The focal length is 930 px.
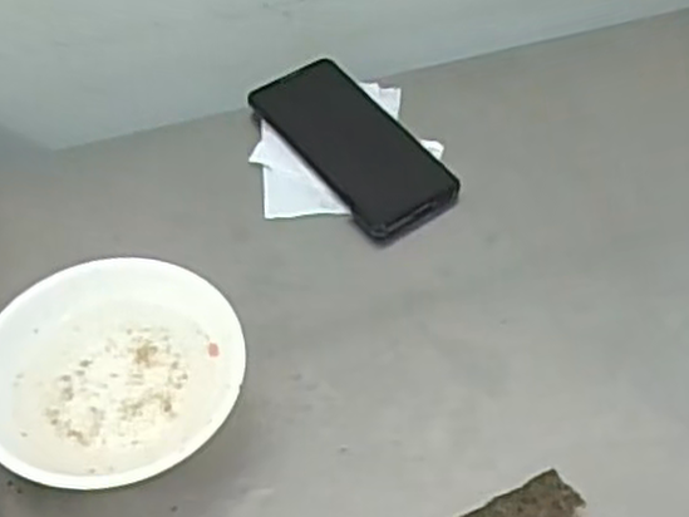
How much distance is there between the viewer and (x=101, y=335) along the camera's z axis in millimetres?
562

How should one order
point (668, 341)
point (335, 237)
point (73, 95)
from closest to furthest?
point (668, 341) → point (335, 237) → point (73, 95)

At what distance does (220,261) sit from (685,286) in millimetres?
303

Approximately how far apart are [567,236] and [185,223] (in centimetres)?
25.9

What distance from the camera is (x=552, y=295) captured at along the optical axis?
0.592 metres

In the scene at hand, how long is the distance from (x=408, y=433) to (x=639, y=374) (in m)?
0.145

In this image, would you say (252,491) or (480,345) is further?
(480,345)

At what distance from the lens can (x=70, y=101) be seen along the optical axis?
2.314ft

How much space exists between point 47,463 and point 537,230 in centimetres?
34.1

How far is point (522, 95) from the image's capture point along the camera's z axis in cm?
70.0

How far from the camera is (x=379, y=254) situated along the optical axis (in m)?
0.622

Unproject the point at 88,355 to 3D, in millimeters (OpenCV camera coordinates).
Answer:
(-151, 58, 556)

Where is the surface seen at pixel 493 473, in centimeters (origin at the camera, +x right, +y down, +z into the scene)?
(8.4, 12.2, 52.2)

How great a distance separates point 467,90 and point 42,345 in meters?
0.364

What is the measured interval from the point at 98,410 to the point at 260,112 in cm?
26.2

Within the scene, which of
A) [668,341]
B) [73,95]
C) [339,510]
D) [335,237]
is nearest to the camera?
[339,510]

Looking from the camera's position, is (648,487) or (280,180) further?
(280,180)

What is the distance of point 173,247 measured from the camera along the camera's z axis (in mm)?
616

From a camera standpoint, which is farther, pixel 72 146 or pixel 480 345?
pixel 72 146

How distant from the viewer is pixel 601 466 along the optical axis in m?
0.520

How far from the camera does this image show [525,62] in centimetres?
72.6

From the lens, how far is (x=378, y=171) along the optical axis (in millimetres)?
662

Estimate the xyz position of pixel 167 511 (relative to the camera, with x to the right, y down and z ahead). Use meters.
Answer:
(-0.096, 0.138, 0.510)
